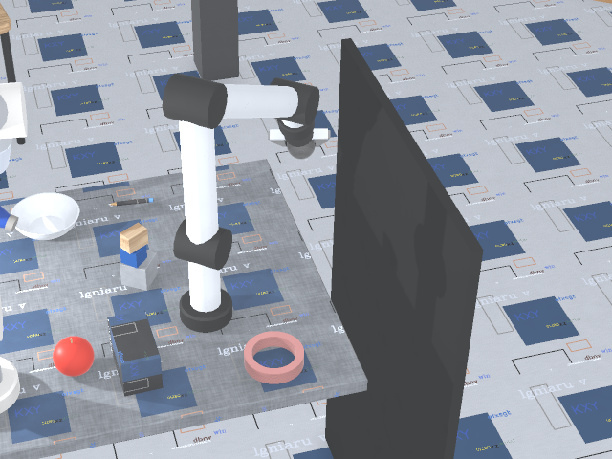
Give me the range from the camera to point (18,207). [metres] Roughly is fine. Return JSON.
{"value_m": 2.4}

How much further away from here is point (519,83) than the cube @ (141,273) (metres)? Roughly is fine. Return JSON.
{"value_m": 2.3}

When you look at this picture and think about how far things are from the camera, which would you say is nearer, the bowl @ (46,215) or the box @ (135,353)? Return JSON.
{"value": "box"}

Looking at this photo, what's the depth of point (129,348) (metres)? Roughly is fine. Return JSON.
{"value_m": 2.0}

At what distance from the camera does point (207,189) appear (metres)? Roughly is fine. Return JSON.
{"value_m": 2.0}

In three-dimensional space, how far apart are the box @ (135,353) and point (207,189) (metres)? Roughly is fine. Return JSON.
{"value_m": 0.3}

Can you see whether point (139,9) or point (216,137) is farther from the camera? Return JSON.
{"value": "point (139,9)"}

